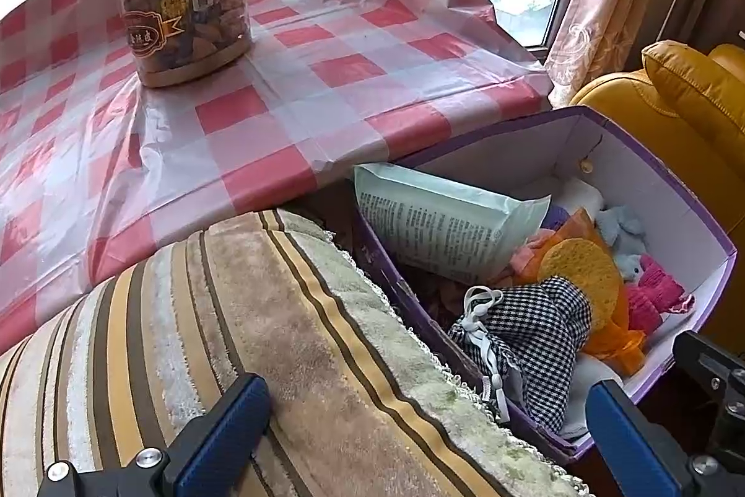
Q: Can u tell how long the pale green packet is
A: ~0.105 metres.
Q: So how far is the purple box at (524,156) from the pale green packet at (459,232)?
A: ~0.183 metres.
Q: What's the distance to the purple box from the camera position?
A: ~0.371 metres.
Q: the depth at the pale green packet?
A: ~0.234 metres.
